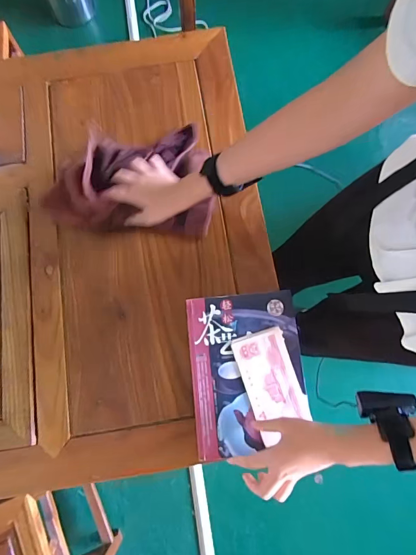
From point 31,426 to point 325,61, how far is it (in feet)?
6.759

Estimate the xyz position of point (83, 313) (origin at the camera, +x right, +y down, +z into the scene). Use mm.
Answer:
(-206, 59, 573)

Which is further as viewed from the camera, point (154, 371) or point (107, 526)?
point (107, 526)

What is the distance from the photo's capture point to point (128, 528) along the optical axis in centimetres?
118.3

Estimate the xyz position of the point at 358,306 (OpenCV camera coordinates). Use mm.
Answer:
(226, 43, 521)

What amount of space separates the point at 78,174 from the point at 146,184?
5.13 inches

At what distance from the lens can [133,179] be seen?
0.577 m

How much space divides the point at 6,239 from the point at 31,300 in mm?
121

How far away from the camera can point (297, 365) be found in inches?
21.48

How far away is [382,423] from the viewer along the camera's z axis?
41.3cm

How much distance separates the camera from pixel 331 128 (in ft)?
1.217

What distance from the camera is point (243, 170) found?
45.0 centimetres

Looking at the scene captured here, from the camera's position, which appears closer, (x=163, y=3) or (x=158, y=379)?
(x=158, y=379)

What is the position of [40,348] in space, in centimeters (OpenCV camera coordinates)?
(-27.0, 11.5, 56.1)

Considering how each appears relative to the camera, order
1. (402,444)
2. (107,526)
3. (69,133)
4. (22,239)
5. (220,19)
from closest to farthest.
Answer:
(402,444), (22,239), (69,133), (107,526), (220,19)

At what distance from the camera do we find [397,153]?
0.468 metres

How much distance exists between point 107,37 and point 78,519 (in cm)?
227.8

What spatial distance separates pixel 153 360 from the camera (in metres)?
0.552

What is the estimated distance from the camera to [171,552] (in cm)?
118.7

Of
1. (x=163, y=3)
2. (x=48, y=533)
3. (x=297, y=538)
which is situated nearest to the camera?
(x=48, y=533)

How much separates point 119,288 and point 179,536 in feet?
3.530

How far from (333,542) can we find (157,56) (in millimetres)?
1704

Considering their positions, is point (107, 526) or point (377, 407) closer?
point (377, 407)
